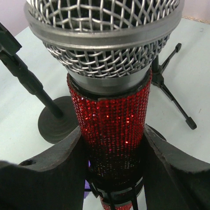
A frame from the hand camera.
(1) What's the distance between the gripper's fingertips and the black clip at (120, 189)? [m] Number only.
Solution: 0.045
